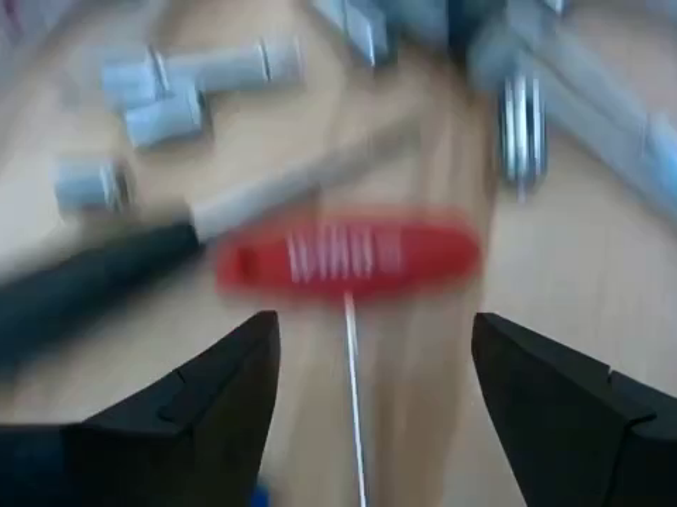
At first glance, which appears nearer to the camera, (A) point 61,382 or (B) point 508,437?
(B) point 508,437

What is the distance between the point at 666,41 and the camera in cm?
15.8

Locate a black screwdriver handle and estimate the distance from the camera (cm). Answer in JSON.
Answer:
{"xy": [6, 324], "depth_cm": 12.6}

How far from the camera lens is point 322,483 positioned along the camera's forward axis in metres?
0.12

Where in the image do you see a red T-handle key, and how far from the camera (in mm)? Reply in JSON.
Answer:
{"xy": [351, 259], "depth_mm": 131}

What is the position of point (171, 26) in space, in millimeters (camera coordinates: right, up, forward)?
(-66, 89, 178)

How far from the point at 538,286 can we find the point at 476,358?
0.04m

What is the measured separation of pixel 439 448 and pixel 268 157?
0.345 ft

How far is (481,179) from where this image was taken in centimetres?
14.7

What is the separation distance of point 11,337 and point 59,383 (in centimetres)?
2.1

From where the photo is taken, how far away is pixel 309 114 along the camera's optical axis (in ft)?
0.53

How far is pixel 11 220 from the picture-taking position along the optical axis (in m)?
0.16

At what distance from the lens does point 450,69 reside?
161 millimetres

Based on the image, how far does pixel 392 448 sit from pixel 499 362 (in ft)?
0.16

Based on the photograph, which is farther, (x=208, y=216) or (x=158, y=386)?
(x=208, y=216)

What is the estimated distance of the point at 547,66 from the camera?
15.3cm

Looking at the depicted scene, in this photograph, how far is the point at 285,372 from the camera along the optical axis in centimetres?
13.3

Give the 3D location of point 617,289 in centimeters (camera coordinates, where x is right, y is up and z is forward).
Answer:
(8.1, -1.0, 13.3)

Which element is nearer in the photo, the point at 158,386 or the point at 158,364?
the point at 158,386
